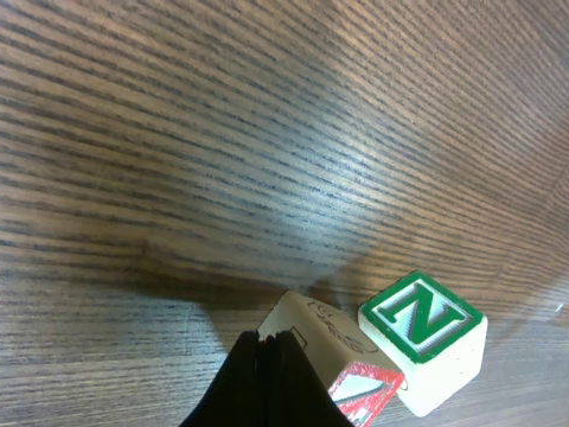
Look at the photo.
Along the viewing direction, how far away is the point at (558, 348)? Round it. Somewhere near 28 centimetres.
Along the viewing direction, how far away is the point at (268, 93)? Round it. Somewhere near 8 centimetres.
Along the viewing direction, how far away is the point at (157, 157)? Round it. Somewhere near 8 centimetres.
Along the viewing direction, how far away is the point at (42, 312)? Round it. Somewhere near 8 centimetres.
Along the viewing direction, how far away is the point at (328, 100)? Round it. Somewhere near 9 centimetres.
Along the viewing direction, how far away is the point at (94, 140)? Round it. Somewhere near 7 centimetres.
